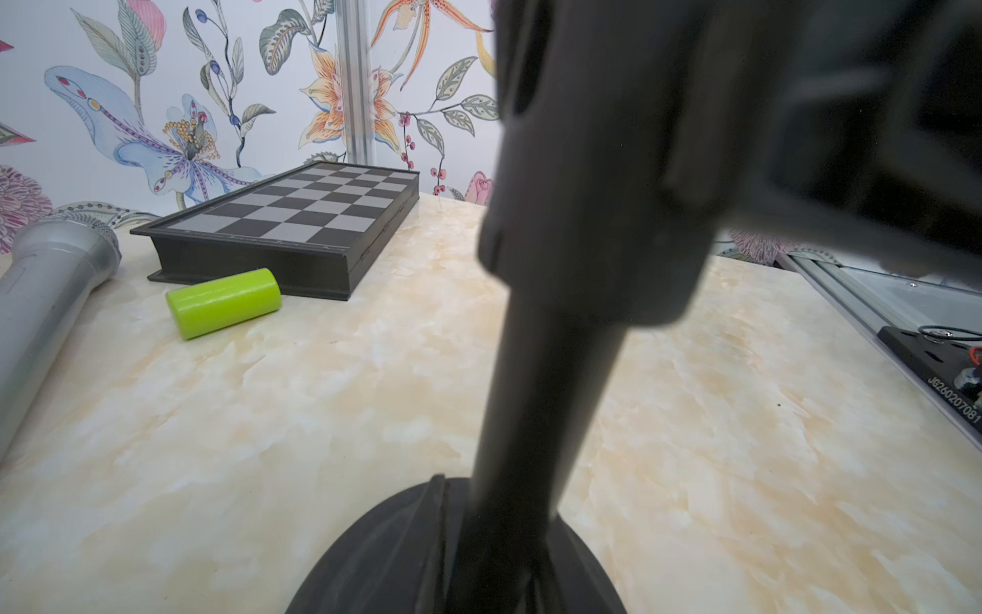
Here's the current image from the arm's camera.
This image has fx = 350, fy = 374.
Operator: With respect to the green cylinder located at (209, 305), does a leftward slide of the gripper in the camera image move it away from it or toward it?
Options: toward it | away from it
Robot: toward it
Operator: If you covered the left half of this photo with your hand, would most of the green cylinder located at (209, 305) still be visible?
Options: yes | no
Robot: no
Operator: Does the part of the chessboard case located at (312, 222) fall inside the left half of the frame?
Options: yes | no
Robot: yes
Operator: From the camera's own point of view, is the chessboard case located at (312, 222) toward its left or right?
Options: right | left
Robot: left
